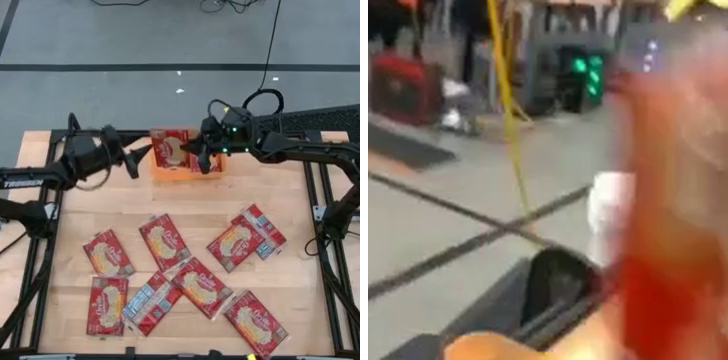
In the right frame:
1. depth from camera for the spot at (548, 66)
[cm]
496.3 cm
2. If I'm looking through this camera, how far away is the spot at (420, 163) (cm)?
359.1 cm
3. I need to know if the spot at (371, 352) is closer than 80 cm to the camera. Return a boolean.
False
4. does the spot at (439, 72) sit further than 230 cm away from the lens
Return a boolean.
True
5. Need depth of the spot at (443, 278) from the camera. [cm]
244.0 cm
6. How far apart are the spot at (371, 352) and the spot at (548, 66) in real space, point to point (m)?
3.350 m
